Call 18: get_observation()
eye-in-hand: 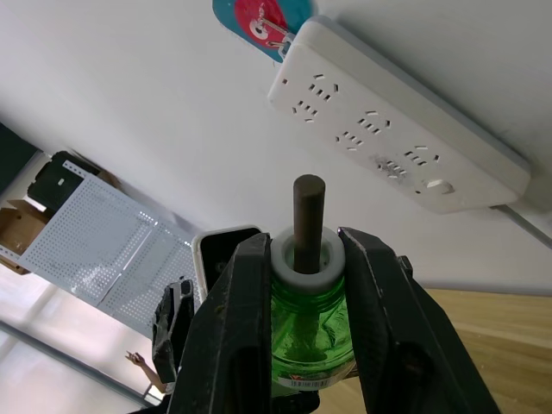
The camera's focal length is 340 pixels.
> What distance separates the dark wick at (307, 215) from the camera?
78 millimeters
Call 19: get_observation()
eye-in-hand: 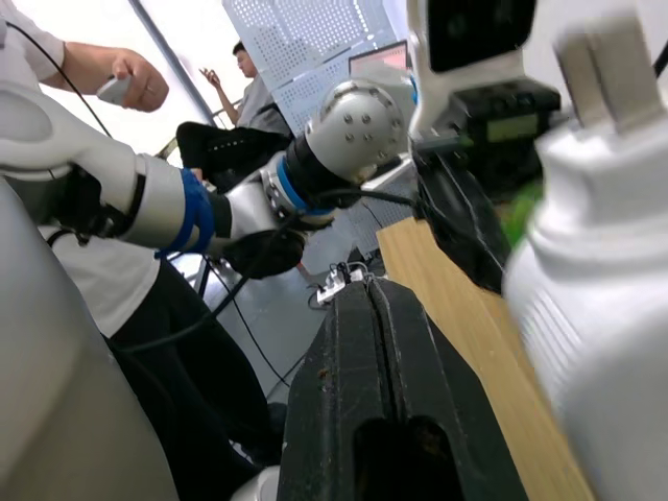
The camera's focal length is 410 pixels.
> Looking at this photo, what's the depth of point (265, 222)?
341 millimeters
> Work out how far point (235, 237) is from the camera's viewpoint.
343 millimeters
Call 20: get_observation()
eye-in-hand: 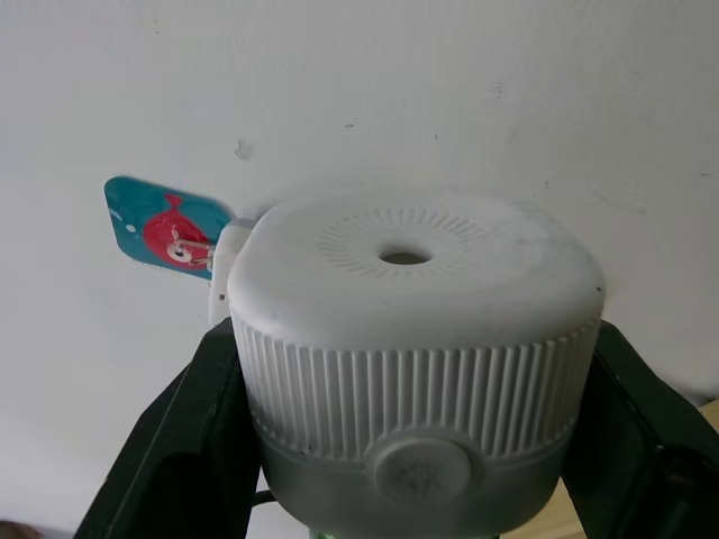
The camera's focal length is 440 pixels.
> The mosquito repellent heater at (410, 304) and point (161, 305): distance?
328 millimeters
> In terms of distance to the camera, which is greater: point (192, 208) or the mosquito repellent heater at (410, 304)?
Point (192, 208)
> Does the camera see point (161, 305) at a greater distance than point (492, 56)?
Yes
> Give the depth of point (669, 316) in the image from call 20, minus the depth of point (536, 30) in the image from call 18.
98 millimeters
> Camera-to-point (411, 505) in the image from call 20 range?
64 millimeters
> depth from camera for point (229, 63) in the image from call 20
196 millimeters
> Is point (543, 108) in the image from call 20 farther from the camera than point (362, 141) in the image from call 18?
No
